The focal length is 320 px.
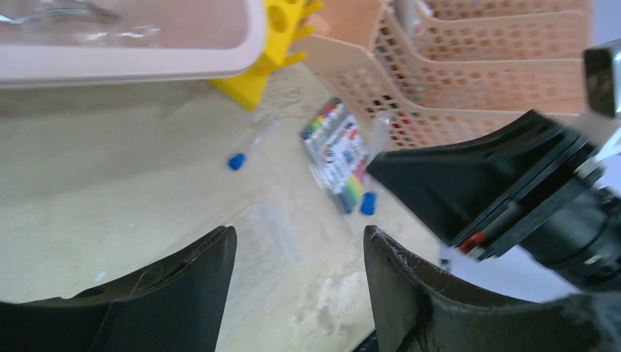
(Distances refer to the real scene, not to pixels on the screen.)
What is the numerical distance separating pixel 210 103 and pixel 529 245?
0.292 meters

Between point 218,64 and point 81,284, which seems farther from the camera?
point 81,284

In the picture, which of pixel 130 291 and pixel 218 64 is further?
pixel 218 64

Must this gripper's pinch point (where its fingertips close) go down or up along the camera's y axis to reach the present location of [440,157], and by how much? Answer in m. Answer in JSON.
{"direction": "up", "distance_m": 0.040}

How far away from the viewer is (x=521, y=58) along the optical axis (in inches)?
19.26

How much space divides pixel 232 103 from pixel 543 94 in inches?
16.96

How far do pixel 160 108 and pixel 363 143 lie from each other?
0.315 m

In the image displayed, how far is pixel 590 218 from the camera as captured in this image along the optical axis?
0.625 feet

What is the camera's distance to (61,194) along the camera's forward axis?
225mm

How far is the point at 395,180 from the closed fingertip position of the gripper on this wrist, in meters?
0.109

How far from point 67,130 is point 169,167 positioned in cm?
7.8

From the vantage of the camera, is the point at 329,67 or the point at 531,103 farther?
the point at 531,103

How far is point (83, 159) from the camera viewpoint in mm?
234

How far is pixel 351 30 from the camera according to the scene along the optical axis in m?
0.397

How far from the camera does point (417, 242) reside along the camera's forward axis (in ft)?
2.131

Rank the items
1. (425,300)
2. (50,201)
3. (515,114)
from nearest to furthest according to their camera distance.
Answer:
(425,300)
(50,201)
(515,114)

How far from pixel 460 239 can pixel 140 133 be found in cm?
26.2

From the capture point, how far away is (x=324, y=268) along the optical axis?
0.435m

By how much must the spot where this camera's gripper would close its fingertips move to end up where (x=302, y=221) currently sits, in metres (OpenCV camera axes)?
(-0.009, 0.030, 0.256)

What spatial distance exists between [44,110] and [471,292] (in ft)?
0.914

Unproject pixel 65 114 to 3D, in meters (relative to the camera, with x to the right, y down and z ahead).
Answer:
(-0.182, -0.047, 0.226)

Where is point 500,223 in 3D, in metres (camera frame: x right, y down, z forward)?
(0.116, 0.028, 0.195)

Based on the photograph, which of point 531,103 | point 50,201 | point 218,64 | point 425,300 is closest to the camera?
point 425,300

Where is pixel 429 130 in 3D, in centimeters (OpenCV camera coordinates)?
(17.2, -7.2, 47.3)

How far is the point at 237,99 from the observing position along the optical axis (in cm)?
32.6

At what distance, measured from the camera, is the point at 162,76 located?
0.460ft

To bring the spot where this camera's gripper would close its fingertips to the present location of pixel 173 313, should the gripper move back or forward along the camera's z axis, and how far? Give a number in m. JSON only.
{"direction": "back", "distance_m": 0.067}
